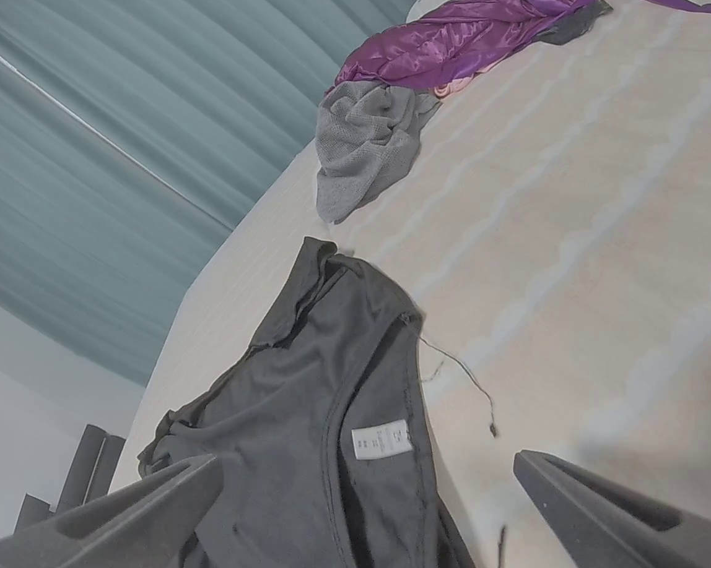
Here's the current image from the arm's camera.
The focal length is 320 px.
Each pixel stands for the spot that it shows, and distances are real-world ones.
(1) Please determine how far apart pixel x=414, y=321 and pixel x=127, y=327 are.
Solution: 7.7 ft
(2) Which has the larger depth value, pixel x=186, y=512 or pixel x=178, y=143?
Solution: pixel x=178, y=143
(3) Looking at this photo, what's the depth of pixel x=414, y=321?
Solution: 0.7 ft
(4) Q: distance between pixel x=186, y=512 and pixel x=227, y=179?
Solution: 5.7 ft
(5) Could you estimate how far pixel x=227, y=179 is from the camera?
Solution: 5.1 ft
